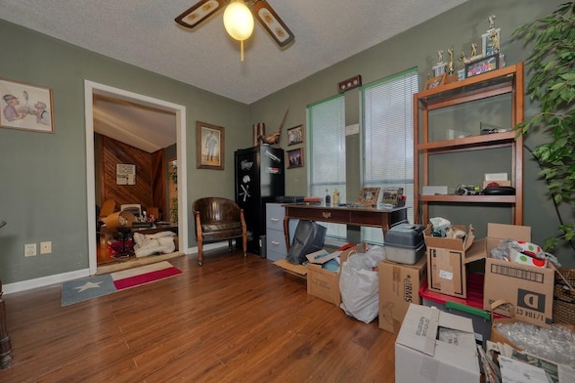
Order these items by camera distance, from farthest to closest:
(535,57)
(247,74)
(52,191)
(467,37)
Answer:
(247,74)
(52,191)
(467,37)
(535,57)

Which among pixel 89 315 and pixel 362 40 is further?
pixel 362 40

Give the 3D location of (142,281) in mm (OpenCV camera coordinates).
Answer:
(-1555, 973, 2345)

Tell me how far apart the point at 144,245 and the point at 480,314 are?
406cm

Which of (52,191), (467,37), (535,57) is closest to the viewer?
(535,57)

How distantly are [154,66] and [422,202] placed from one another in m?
3.68

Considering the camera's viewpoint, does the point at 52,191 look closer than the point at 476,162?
No

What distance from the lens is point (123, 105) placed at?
3.94 meters

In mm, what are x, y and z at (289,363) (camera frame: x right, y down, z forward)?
(17, 963, 1190)

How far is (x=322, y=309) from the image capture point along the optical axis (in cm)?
173

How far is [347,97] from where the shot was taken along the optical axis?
2770 mm

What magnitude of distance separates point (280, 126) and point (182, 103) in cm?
153

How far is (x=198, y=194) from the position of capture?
353 cm

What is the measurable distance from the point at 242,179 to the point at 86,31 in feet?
7.73

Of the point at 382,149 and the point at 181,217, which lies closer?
the point at 382,149

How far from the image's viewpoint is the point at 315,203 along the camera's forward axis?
276 centimetres

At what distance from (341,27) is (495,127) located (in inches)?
67.3

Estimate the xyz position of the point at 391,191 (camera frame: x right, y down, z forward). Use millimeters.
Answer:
(1124, 5, 2287)

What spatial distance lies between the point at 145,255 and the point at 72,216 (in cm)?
111

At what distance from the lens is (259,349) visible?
4.30ft

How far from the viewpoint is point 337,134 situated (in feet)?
9.62

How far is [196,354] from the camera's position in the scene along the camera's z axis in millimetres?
1292

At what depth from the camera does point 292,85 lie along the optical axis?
341 cm
